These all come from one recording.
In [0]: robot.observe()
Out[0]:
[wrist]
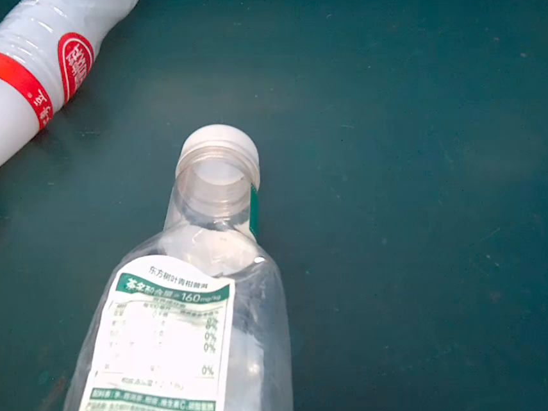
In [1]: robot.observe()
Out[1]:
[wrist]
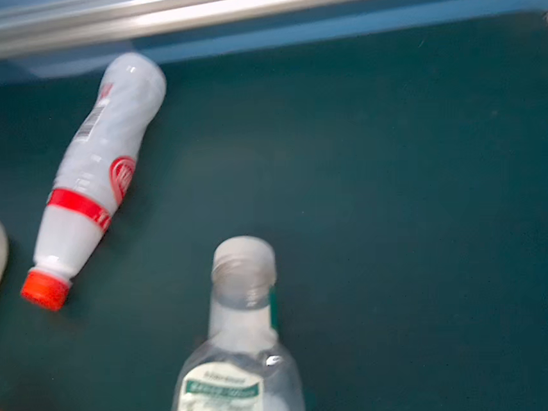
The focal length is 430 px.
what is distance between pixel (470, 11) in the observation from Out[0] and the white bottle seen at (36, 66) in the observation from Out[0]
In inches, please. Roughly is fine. Roughly 12 inches.
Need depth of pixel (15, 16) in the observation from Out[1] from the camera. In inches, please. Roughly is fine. Roughly 14 inches.
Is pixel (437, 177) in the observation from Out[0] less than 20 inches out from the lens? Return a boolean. true
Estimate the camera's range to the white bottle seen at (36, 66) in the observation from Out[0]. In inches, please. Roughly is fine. It's roughly 9 inches from the lens.
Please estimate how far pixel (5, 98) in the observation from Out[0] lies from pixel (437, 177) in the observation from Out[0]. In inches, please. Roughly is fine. Roughly 9 inches.
